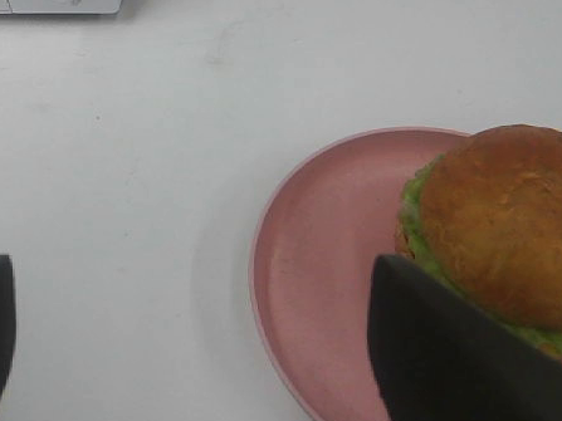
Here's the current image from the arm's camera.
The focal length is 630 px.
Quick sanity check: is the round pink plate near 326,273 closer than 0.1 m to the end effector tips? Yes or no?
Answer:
no
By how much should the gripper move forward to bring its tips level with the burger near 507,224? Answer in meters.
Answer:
0.137 m
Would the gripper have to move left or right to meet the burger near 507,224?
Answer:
right
